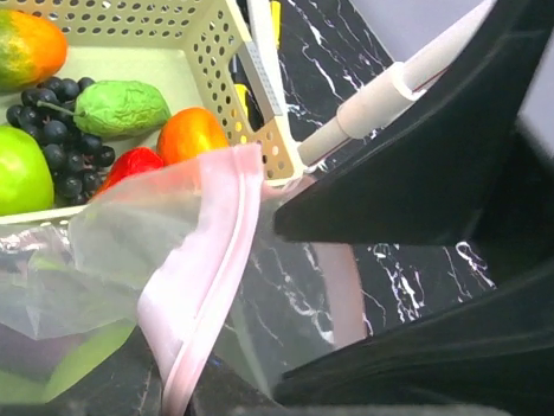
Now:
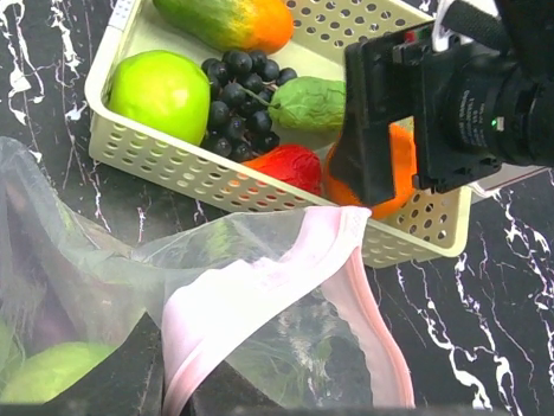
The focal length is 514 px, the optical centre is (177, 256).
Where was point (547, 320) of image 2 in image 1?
[386, 267]
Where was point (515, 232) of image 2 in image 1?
hidden
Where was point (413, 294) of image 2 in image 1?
[270, 273]
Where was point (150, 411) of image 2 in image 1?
on the gripper
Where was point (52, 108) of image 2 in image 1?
out of view
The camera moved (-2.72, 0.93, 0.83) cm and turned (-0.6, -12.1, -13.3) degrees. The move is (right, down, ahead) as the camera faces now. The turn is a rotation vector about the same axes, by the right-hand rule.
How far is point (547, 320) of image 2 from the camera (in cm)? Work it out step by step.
Match in image 1: (386, 267)
Lens distortion: too large to triangulate
Depth ≈ 49.8 cm
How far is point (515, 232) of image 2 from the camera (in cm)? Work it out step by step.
Match in image 1: hidden, so can't triangulate
Depth ≈ 51.4 cm
